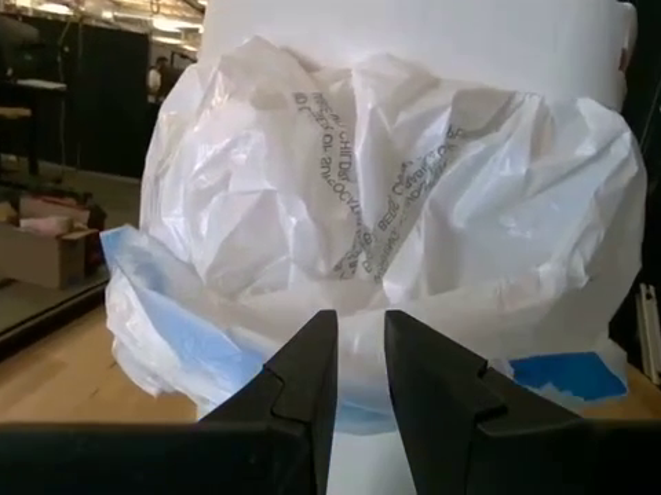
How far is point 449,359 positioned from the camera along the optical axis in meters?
0.08

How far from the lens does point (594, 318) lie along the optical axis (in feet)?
0.51

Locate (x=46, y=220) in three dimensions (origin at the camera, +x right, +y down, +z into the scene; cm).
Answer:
(-160.0, -15.1, 246.5)

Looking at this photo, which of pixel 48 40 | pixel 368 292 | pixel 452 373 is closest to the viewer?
pixel 452 373

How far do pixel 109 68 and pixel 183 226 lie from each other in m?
5.22

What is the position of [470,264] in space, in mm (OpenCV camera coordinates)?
(52, 6, 166)

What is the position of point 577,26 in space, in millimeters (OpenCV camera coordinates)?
(96, -86, 174)

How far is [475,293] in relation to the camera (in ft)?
0.46

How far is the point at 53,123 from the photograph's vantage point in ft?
14.44

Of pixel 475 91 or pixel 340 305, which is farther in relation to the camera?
pixel 475 91

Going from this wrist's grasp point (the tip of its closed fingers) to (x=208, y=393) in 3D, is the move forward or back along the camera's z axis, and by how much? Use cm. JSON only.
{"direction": "forward", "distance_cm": 2.2}

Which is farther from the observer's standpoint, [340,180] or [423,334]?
[340,180]

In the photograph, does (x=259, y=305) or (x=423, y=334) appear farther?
(x=259, y=305)

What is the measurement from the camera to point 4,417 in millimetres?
337

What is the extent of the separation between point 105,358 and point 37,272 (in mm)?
2410

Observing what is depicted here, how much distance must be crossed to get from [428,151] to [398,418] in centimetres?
10.3

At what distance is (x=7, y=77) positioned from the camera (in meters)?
3.79

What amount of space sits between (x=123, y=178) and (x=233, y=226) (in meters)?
5.31

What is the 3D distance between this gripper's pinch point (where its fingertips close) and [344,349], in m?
0.02

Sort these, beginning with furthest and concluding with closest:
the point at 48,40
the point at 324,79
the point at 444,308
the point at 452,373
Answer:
the point at 48,40 → the point at 324,79 → the point at 444,308 → the point at 452,373

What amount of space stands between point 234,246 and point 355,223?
44mm

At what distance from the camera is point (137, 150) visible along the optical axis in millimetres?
4794

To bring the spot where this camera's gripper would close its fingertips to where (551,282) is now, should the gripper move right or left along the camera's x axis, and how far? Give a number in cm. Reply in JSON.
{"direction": "right", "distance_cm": 6.3}

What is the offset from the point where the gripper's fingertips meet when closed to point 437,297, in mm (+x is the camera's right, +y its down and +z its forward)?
(25, -4, 30)

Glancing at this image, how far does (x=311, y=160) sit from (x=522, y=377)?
0.10 meters

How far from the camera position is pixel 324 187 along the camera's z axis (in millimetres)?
156

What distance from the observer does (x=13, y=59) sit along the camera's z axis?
12.744 feet
